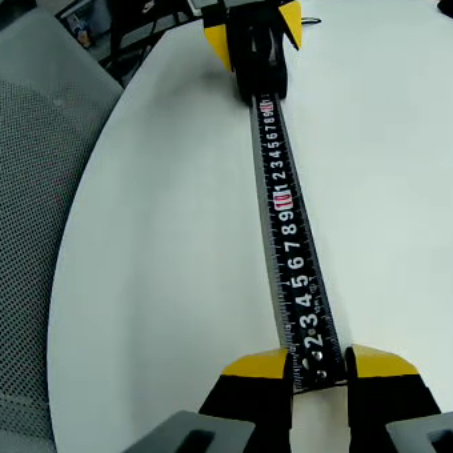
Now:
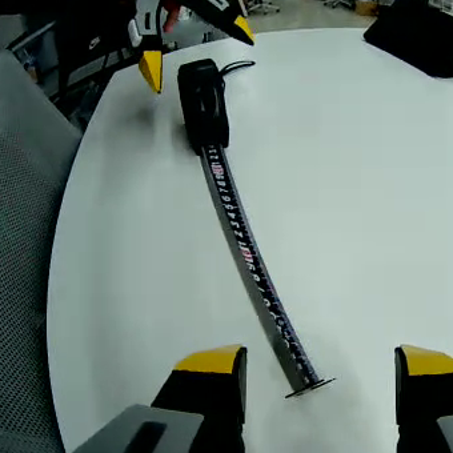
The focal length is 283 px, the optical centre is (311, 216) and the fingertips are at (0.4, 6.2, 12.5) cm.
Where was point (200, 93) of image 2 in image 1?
[252, 32]
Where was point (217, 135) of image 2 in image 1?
[274, 85]
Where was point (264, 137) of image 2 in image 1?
[325, 102]
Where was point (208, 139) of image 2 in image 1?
[262, 88]
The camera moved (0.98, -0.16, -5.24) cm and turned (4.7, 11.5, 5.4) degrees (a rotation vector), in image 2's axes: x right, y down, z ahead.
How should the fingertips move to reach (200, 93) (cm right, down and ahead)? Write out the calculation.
In image 1: (252, 32)
Lens distortion: too large to triangulate
Depth ~ 23.7 cm
Right of the camera ~ -10.6 cm
Down from the camera ~ -11.7 cm
From the fingertips = (right, down, depth) - fingertips = (-10.6, -11.7, 23.7) - (0.4, 6.2, 12.5) = (-11.0, -17.9, 11.2) cm
Would the fingertips close on that exact spot? no
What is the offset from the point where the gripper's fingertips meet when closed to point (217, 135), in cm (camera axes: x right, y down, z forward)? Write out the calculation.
In image 1: (274, 85)
Lens distortion: too large to triangulate
Depth ~ 26.5 cm
Right of the camera ~ -9.4 cm
Down from the camera ~ -8.2 cm
From the fingertips = (right, down, depth) - fingertips = (-9.4, -8.2, 26.5) - (0.4, 6.2, 12.5) = (-9.8, -14.4, 14.0) cm
Would the fingertips close on that exact spot? no
